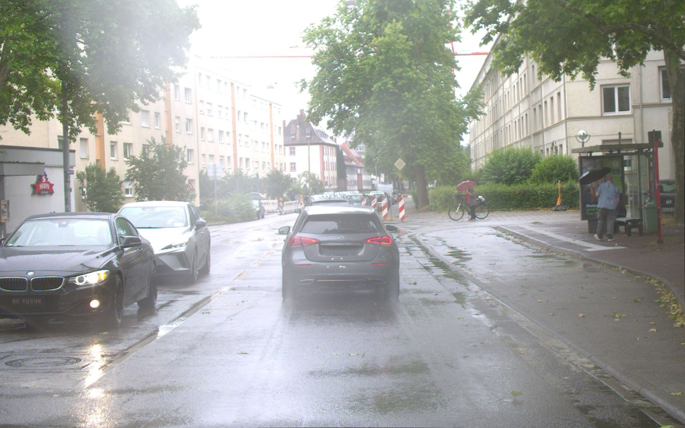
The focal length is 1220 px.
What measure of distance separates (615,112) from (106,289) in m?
55.2

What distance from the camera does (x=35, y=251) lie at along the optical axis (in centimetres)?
1422

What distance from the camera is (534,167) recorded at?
64544mm

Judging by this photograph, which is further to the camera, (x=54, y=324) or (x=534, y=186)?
(x=534, y=186)

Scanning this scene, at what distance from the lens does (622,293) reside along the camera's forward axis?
18.3 metres

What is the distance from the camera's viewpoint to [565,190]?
5924cm

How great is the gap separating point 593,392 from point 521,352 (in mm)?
2598

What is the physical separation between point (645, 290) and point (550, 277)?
3.68 meters

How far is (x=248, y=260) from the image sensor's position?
57.2 ft

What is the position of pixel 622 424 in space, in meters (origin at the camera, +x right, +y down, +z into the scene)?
(1.90, 1.44, 8.22)

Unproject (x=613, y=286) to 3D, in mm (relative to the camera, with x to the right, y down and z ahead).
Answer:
(4429, 1230, 19784)

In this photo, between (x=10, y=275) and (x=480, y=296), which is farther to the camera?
(x=480, y=296)

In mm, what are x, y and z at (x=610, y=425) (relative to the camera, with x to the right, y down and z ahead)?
(1859, 1475, 8415)

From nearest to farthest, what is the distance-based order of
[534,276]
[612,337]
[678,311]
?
[612,337] → [678,311] → [534,276]

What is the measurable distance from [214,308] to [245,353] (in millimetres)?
4870

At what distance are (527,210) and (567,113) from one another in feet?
42.8

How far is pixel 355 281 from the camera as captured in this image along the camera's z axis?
57.3ft

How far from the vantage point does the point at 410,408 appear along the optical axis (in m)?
17.3

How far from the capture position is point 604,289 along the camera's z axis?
63.0ft

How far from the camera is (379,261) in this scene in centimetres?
1745

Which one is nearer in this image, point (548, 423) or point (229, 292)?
point (548, 423)

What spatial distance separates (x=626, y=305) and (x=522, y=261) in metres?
10.6

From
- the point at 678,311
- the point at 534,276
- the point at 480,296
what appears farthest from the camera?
the point at 534,276
